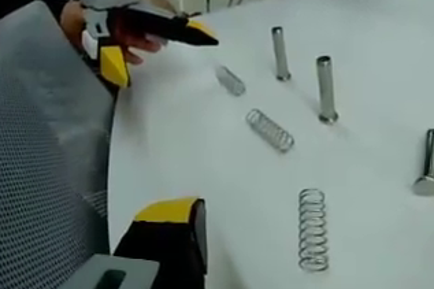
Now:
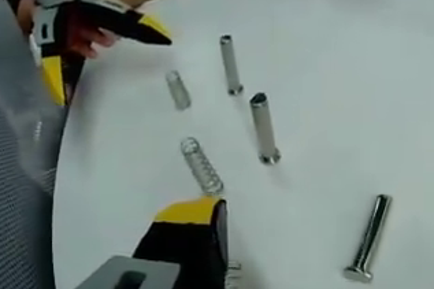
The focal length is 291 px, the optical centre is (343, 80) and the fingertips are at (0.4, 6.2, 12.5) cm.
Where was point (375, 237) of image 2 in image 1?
out of view
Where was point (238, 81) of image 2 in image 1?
[287, 69]
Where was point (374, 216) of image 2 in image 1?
[431, 143]
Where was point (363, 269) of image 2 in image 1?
[432, 176]
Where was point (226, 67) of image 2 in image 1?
[276, 55]
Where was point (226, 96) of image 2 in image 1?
[276, 82]
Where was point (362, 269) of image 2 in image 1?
[431, 176]
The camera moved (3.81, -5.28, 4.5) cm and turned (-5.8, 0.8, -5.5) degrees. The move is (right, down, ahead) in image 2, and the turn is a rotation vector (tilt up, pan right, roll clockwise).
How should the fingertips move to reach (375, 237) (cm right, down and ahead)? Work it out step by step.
In image 1: out of view, so can't triangulate
Estimated depth ≈ 15.5 cm
Right of the camera ≈ 1.9 cm
Down from the camera ≈ 9.4 cm
From the fingertips = (right, down, depth) - fingertips = (1.9, 9.4, 15.5) - (0.4, 6.2, 12.5) = (1.5, 3.2, 3.0) cm
If I closed now, would that point be between the fingertips? no
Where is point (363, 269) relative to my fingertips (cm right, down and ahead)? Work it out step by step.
In image 1: (432, 176)
Lens distortion: too large to triangulate
Estimated depth ≈ 13.5 cm
Right of the camera ≈ 1.1 cm
Down from the camera ≈ 10.4 cm
From the fingertips = (right, down, depth) - fingertips = (1.1, 10.4, 13.5) - (0.4, 6.2, 12.5) = (0.7, 4.2, 1.0) cm
If I closed now, would that point be between the fingertips? no
